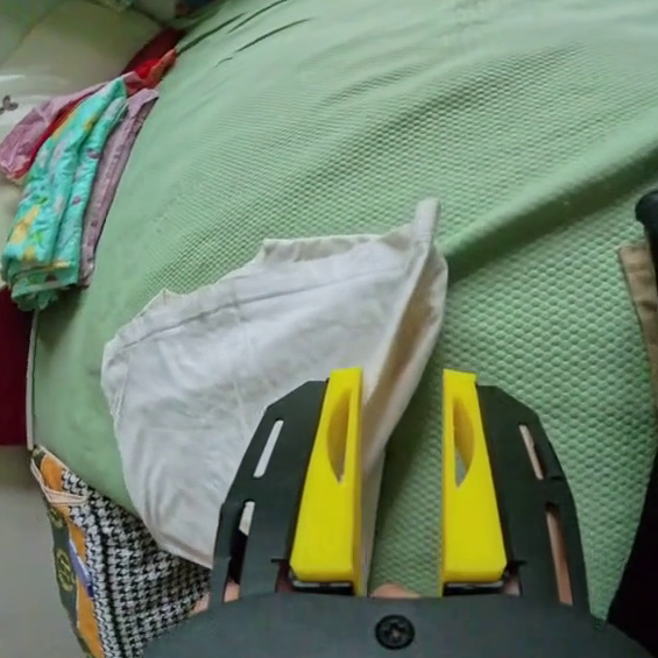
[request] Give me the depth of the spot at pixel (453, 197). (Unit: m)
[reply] Approximately 0.232 meters.
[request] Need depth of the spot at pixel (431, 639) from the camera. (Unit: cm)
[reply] It's roughly 3.4 centimeters from the lens.
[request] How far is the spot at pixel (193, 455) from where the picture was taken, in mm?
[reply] Maybe 339 millimeters.
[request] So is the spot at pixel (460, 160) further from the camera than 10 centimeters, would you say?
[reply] Yes
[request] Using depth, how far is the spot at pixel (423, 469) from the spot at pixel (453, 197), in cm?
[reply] Approximately 20.5 centimeters.
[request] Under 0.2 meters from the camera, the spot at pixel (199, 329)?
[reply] No
